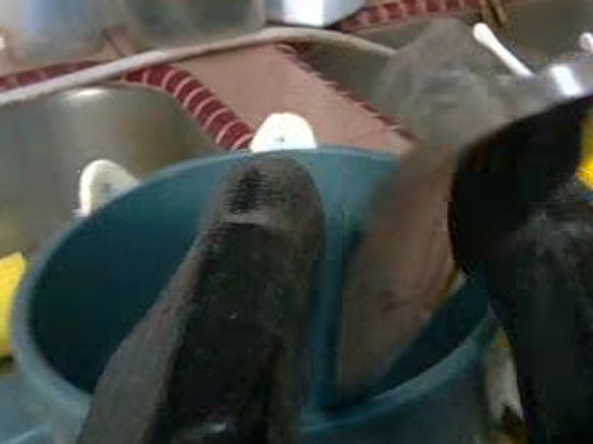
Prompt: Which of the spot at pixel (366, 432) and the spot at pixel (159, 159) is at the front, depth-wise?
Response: The spot at pixel (366, 432) sits closer.

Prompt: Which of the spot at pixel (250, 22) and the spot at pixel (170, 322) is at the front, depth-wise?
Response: The spot at pixel (170, 322) sits closer.

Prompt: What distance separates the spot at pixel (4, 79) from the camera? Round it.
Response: Close to 50 centimeters.

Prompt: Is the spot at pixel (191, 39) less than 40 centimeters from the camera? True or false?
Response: false

